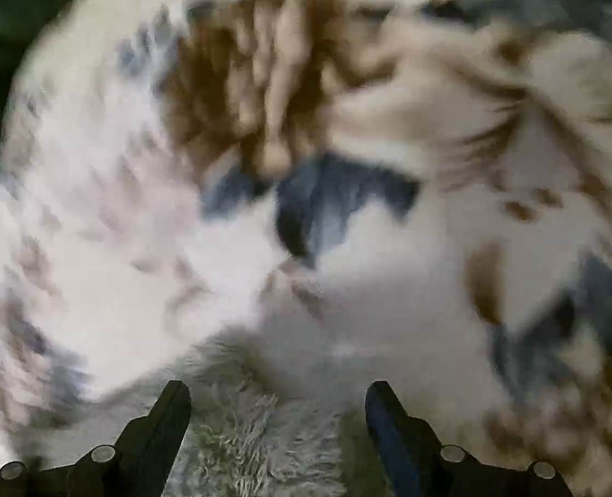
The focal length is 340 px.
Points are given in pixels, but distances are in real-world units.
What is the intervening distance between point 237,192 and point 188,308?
0.075 meters

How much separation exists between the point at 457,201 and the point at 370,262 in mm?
50

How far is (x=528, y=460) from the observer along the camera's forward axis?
10.8 cm

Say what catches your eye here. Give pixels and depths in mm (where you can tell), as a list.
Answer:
- blanket [335,257]: 159 mm
- pants [259,475]

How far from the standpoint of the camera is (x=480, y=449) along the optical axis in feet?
0.394

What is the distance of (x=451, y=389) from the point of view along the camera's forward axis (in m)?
0.131

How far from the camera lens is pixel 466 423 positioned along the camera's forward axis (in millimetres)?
125

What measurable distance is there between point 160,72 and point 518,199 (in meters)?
0.263

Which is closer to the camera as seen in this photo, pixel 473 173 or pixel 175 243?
pixel 473 173

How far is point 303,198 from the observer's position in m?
0.168

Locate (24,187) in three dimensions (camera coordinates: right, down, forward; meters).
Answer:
(-0.373, -0.100, 0.327)

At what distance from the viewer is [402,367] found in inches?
5.54

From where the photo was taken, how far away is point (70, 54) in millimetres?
321

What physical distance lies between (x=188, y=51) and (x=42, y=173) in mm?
246

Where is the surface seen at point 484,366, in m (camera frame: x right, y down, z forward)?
(0.081, 0.049, 0.127)

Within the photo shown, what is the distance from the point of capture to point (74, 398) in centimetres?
23.8

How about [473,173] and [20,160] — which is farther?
[20,160]

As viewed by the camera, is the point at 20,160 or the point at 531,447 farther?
the point at 20,160
